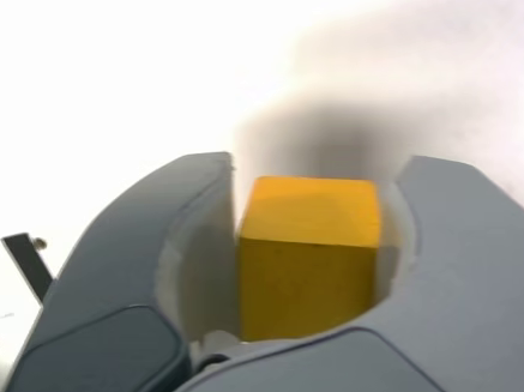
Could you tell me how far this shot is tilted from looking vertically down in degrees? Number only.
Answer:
27
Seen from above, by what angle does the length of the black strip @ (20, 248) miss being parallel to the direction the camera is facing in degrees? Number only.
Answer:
20
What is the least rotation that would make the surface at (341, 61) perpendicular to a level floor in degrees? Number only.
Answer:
90
